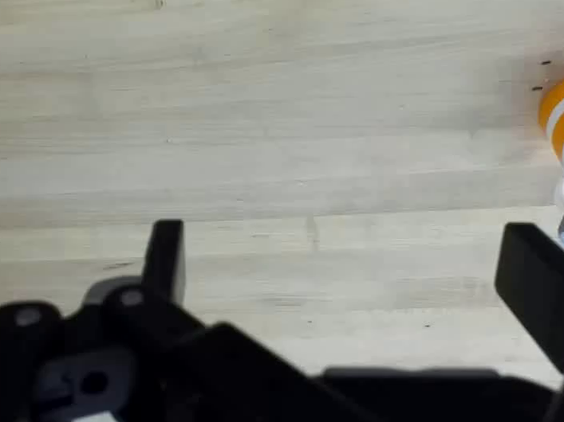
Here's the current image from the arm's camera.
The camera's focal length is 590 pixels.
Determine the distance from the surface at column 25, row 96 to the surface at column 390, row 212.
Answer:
roughly 34.8 centimetres
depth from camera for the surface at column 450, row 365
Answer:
About 68.2 centimetres from the camera.
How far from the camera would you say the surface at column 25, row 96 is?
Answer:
The surface at column 25, row 96 sits about 49.5 centimetres away.
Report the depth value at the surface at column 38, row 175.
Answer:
The surface at column 38, row 175 sits about 54.4 centimetres away.
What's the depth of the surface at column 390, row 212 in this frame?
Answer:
The surface at column 390, row 212 sits about 55.8 centimetres away.
